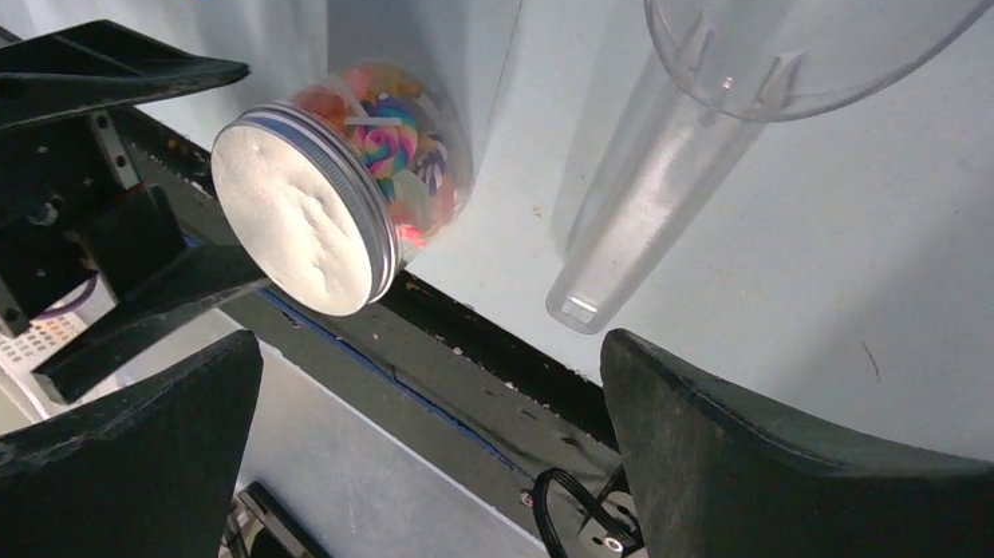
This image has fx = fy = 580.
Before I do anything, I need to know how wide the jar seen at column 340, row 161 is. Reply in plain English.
About 10.0 centimetres, judging by the image.
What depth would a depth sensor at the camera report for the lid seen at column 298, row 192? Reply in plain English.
It's about 19.7 centimetres away.
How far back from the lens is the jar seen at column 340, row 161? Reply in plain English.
I'd estimate 18.7 centimetres.
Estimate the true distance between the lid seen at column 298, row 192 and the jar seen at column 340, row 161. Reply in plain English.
The distance is about 2.1 centimetres.
